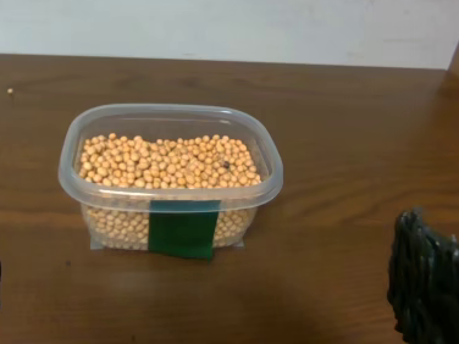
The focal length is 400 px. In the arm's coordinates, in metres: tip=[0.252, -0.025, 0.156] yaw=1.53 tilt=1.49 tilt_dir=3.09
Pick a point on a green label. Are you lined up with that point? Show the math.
Green label: pixel (181, 229)
Where the gripper would land if lowered straight down: below the image
Error right in the image ~ 0.006 m
Error up in the image ~ 0.133 m
Image right, in the arm's axes = (cos(yaw), sin(yaw)) = (cos(1.53), sin(1.53)) = (0.041, 0.999)
Image up, in the arm's axes = (-sin(yaw), cos(yaw)) = (-0.999, 0.041)
Move = error right * image right + error up * image up = 0.006 * (0.041, 0.999) + 0.133 * (-0.999, 0.041) = (-0.133, 0.011) m
Goal = tip + move = (0.252, -0.025) + (-0.133, 0.011) = (0.119, -0.014) m
Distance to move = sqrt((-0.133)**2 + 0.011**2) = 0.133 m
Lined up (within 0.02 m)? 0.133 >= 0.02, so no
